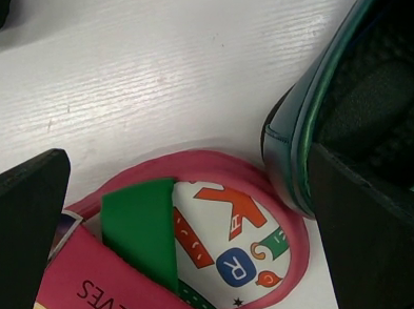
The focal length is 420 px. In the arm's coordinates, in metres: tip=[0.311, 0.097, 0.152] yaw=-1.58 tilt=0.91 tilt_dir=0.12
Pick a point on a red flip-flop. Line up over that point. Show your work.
Red flip-flop: at (220, 258)
Where the gripper would land: (227, 136)
Gap right in the image ~ -0.001 m
Gap up in the image ~ -0.069 m
Image right, in the arm's axes = (cos(yaw), sin(yaw)) = (cos(-1.58), sin(-1.58)) = (-0.009, -1.000)
Image up, in the arm's axes = (-sin(yaw), cos(yaw)) = (1.000, -0.009)
Move = gap right * image right + gap up * image up = -0.001 * (-0.009, -1.000) + (-0.069) * (1.000, -0.009) = (-0.069, 0.002) m
New position = tip + move = (0.311, 0.097) + (-0.069, 0.002) = (0.242, 0.099) m
Distance to move = sqrt((-0.069)**2 + 0.002**2) = 0.069 m
Lined up to begin with (within 0.02 m)? 0.069 >= 0.02, so no
